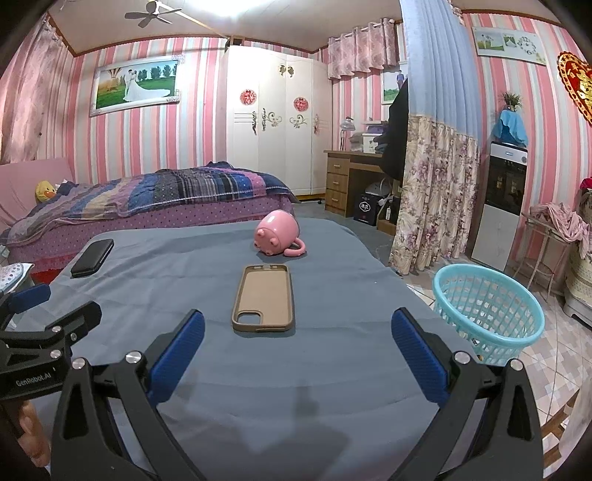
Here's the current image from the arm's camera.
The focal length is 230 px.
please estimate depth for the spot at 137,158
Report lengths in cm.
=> ~232.3 cm
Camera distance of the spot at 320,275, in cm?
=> ~37.4 cm
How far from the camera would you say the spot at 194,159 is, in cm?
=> ~278.7 cm
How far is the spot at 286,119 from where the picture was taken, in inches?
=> ~104.9 in
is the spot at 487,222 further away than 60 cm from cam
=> Yes
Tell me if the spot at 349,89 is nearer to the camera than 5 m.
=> Yes
